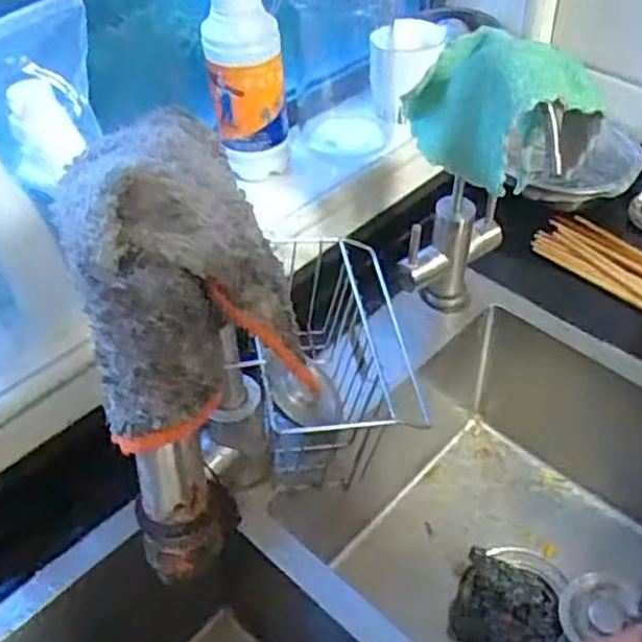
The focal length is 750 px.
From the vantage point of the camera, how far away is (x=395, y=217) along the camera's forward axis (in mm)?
803

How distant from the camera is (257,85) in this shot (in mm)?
662

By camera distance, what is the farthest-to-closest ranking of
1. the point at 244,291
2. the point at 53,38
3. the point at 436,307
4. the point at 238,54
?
the point at 436,307 → the point at 238,54 → the point at 53,38 → the point at 244,291

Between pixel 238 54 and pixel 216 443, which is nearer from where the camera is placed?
pixel 216 443

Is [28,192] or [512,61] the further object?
[28,192]

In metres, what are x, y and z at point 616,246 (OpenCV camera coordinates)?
(0.308, -0.077, 0.762)

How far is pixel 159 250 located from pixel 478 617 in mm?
560

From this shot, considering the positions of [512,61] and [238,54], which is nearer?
[512,61]

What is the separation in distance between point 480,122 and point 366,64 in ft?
1.037

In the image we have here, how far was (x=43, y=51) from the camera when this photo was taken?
52.5 centimetres

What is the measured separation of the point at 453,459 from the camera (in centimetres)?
81.8

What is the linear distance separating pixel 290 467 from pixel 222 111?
1.075 feet

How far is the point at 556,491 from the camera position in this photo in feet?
2.577

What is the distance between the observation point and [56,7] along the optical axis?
528 millimetres

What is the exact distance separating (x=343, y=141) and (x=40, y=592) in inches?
20.21

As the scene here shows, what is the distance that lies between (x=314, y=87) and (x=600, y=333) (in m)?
0.377

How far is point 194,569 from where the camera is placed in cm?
28.6

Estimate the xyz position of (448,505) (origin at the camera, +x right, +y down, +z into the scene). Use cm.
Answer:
(13.3, 19.2, 78.4)

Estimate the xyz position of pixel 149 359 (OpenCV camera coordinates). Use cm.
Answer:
(-5.7, 1.3, 25.5)

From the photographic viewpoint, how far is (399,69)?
75.8 cm

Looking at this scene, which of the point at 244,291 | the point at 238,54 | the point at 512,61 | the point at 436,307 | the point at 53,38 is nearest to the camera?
the point at 244,291

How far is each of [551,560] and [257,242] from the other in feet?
1.845

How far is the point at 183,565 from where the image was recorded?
0.937ft
